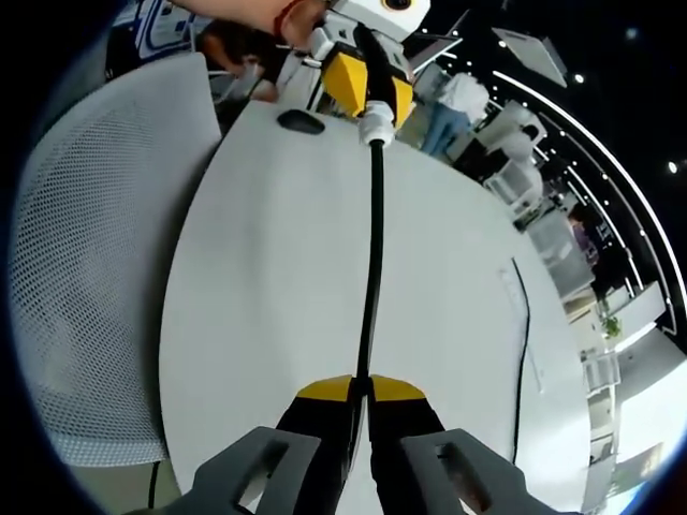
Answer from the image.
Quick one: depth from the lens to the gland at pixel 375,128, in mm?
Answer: 102 mm
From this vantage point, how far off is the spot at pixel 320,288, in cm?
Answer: 22.5 cm
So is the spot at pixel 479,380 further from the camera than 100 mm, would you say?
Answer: yes
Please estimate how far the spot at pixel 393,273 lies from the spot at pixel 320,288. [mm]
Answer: 102 mm
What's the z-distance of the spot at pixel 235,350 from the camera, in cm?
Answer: 15.6 cm
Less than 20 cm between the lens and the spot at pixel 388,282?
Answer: no
